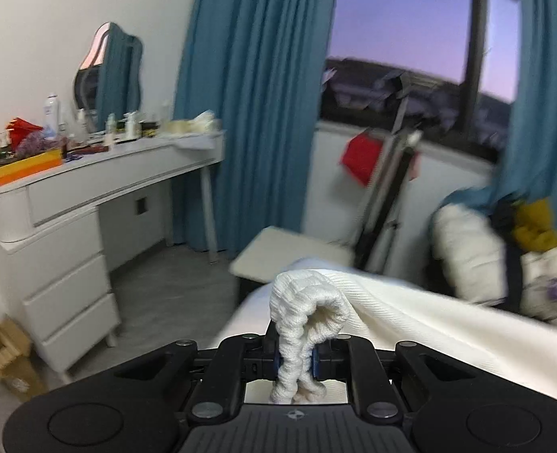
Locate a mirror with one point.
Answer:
(109, 68)

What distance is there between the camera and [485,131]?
136.7 centimetres

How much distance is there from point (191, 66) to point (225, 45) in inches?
10.51

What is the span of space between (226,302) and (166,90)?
1376 mm

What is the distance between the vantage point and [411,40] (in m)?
1.391

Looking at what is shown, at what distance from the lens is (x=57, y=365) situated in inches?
32.07

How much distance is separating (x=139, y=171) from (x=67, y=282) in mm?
531

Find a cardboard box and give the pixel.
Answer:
(1, 353)

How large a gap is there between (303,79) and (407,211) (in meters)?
0.928

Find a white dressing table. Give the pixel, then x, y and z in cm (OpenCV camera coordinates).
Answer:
(73, 196), at (-69.5, -11.6, 84.3)

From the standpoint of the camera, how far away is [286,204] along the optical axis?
1.779 metres

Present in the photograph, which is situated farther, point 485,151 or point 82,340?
point 485,151

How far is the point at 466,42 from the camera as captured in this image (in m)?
1.238

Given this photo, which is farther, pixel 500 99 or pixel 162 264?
pixel 162 264

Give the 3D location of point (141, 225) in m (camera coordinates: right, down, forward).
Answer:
(-0.879, -0.017, 1.797)

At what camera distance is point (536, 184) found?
1.118m

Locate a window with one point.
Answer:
(406, 31)

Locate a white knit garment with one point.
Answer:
(434, 317)

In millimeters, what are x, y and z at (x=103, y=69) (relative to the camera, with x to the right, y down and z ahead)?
(-896, -819, 1192)

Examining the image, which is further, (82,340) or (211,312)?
(211,312)

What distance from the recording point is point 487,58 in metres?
1.214

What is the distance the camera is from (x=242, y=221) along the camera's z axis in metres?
1.920
